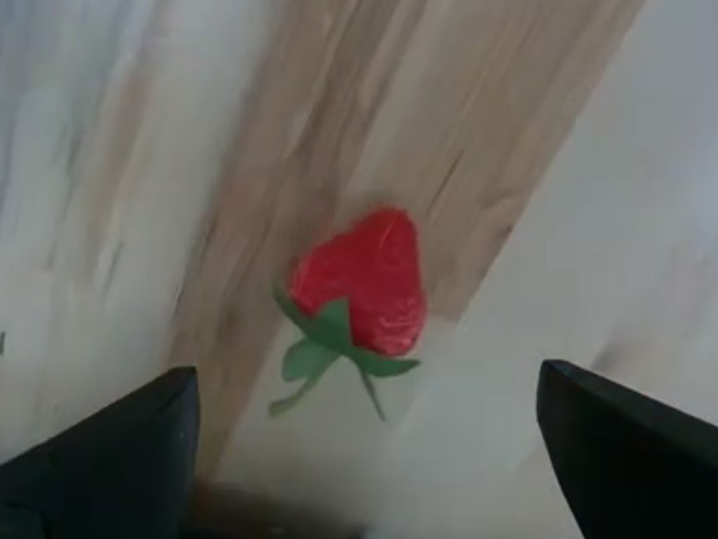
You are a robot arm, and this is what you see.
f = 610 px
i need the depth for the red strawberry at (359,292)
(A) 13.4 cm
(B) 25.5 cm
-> (A) 13.4 cm
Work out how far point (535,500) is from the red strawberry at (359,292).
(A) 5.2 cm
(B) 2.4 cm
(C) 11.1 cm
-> (C) 11.1 cm
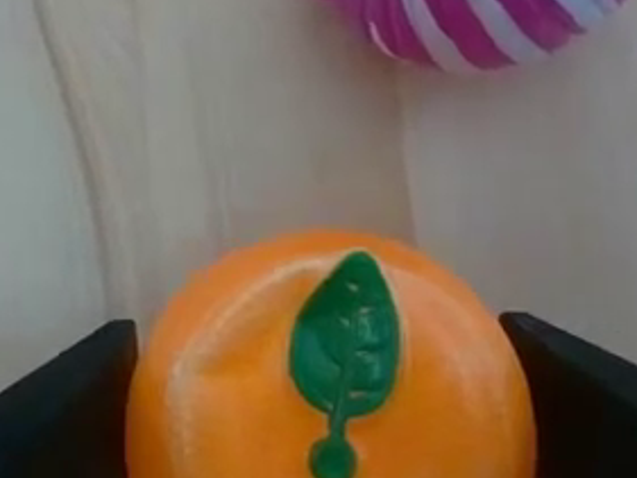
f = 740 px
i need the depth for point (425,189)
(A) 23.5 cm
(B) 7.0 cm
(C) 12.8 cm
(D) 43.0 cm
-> (C) 12.8 cm
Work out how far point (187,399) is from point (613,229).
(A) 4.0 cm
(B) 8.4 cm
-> (B) 8.4 cm
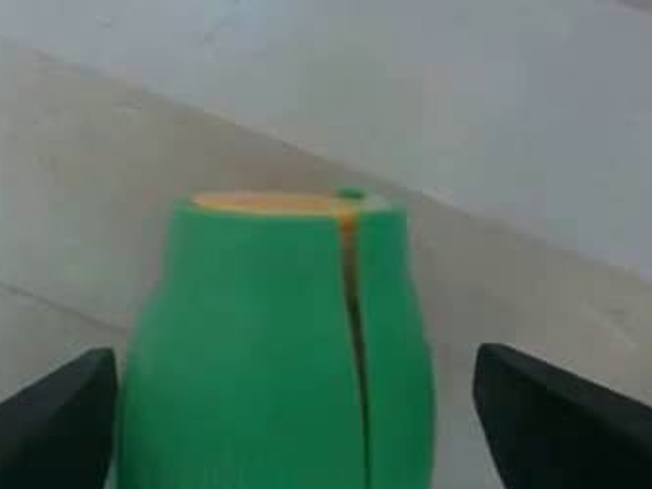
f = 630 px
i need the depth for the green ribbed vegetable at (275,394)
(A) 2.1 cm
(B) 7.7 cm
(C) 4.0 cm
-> (B) 7.7 cm
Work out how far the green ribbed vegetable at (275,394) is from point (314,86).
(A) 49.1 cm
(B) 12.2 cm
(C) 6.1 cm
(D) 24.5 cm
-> (C) 6.1 cm
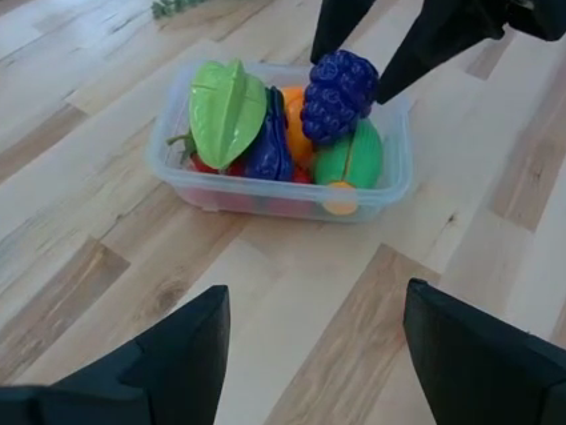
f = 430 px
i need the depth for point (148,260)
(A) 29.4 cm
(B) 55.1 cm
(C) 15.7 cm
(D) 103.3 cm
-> (A) 29.4 cm
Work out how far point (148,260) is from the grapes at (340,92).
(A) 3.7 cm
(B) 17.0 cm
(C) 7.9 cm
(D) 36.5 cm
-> (B) 17.0 cm
